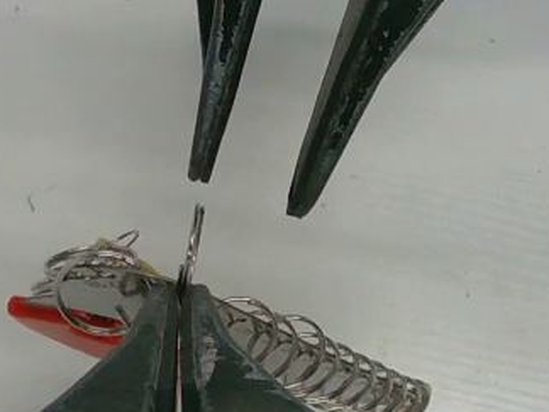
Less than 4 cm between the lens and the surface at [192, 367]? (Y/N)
N
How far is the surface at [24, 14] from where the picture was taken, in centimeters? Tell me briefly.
The z-distance from the camera to the surface at [24, 14] is 35.6 cm.
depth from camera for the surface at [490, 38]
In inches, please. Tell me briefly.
Seen from the camera, the surface at [490, 38] lies at a depth of 13.9 in.
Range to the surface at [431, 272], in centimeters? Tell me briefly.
The surface at [431, 272] sits 29.3 cm from the camera.
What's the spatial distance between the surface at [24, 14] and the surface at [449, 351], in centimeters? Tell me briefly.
The real-world distance between the surface at [24, 14] and the surface at [449, 351] is approximately 27.9 cm.
